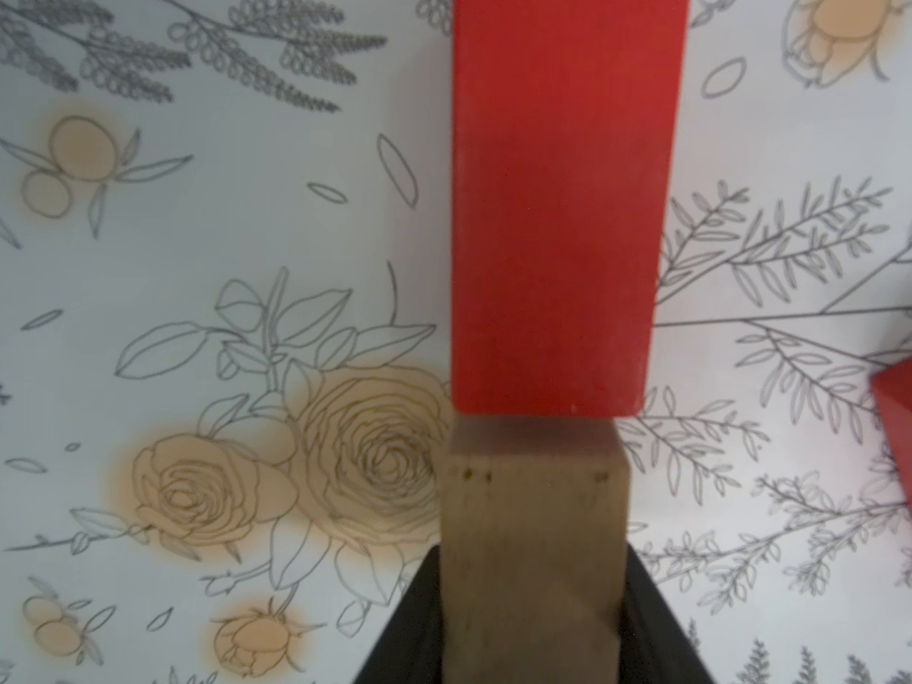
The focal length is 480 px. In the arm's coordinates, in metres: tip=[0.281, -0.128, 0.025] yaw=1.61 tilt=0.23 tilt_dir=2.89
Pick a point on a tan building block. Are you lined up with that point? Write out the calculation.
Tan building block: pixel (535, 536)
Where the gripper would land: (523, 565)
Gap right in the image ≈ 0.001 m
Gap up in the image ≈ 0.021 m
Image right, in the arm's axes = (cos(yaw), sin(yaw)) = (cos(1.61), sin(1.61)) = (-0.039, 0.999)
Image up, in the arm's axes = (-sin(yaw), cos(yaw)) = (-0.999, -0.039)
Move = gap right × image right + gap up × image up = 0.001 × (-0.039, 0.999) + 0.021 × (-0.999, -0.039) = (-0.021, 0.000) m
Target = tip + move = (0.281, -0.128) + (-0.021, 0.000) = (0.260, -0.128) m
Length of the move = √((-0.021)² + 0.000²) = 0.021 m
Lined up (within 0.02 m)? 0.021 ≥ 0.02, so no
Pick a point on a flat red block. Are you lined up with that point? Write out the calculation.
Flat red block: pixel (565, 180)
Where the gripper would land: (523, 565)
Gap right in the image ≈ 0.005 m
Gap up in the image ≈ 0.070 m
Image right, in the arm's axes = (cos(yaw), sin(yaw)) = (cos(1.61), sin(1.61)) = (-0.039, 0.999)
Image up, in the arm's axes = (-sin(yaw), cos(yaw)) = (-0.999, -0.039)
Move = gap right × image right + gap up × image up = 0.005 × (-0.039, 0.999) + 0.070 × (-0.999, -0.039) = (-0.070, 0.002) m
Target = tip + move = (0.281, -0.128) + (-0.070, 0.002) = (0.211, -0.126) m
Length of the move = √((-0.070)² + 0.002²) = 0.070 m
Lined up (within 0.02 m)? 0.070 ≥ 0.02, so no
